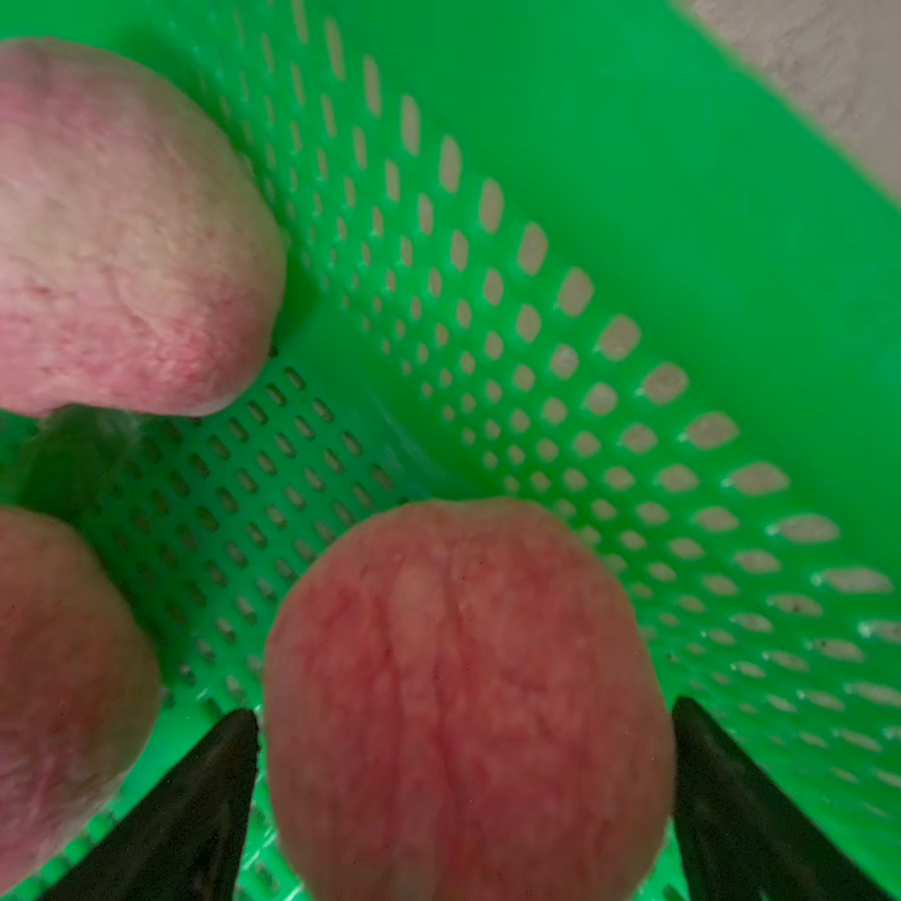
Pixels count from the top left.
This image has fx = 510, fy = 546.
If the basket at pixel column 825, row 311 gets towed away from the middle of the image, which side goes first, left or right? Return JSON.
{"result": "right"}
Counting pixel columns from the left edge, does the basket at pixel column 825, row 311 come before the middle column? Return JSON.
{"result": "no"}
